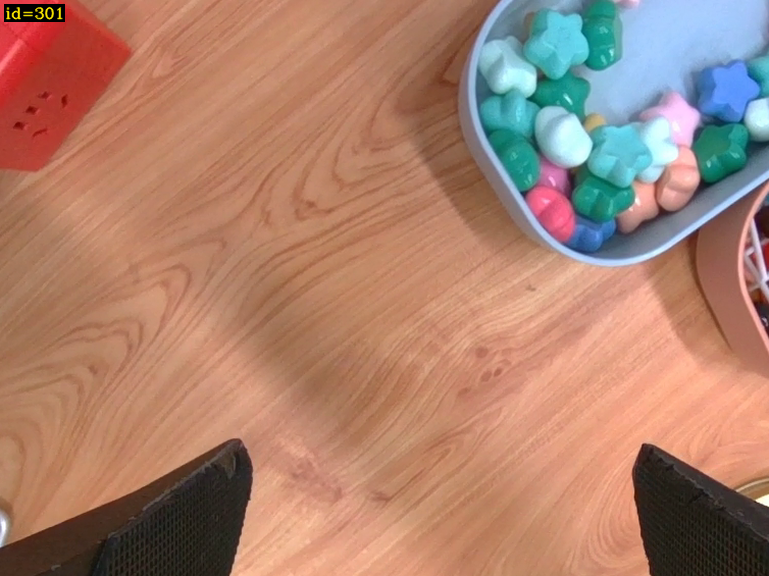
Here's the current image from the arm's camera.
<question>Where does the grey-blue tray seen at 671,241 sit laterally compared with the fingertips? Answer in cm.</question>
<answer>Right by 8.1 centimetres.</answer>
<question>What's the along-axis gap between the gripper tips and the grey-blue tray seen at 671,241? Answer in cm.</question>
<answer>10.7 centimetres.</answer>
